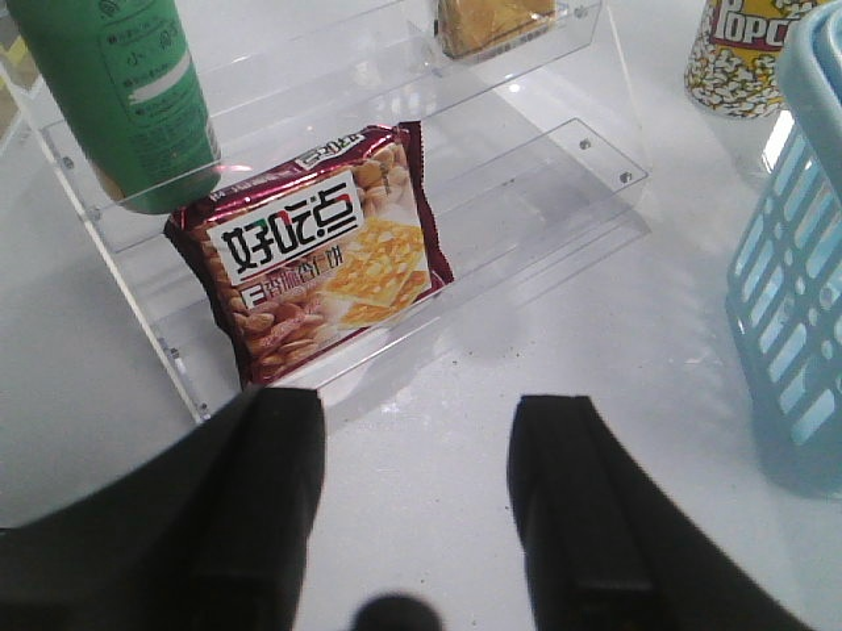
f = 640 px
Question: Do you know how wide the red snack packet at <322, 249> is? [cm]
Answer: 13.7 centimetres.

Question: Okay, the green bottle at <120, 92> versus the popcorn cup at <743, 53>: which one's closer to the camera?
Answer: The green bottle.

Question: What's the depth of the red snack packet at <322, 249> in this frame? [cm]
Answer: 35.3 centimetres.

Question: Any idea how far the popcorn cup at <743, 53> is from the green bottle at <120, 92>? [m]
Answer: 0.455 metres.

